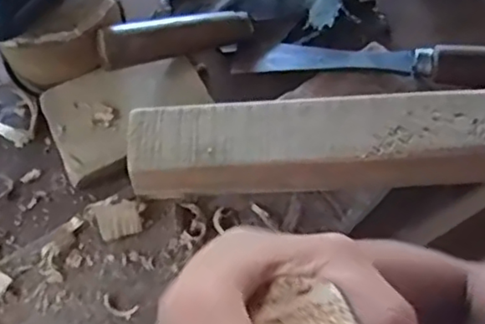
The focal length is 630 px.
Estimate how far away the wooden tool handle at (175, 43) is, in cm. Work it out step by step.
Edge pixels: (99, 52), (252, 20)
Actual size ≈ 12.3 cm
Apparent size = √((252 − 99)² + (52 − 20)²) = 156 px
Distance from the camera = focal length × actual size ÷ apparent size = 630 × 12.3 ÷ 156 = 49.7 cm
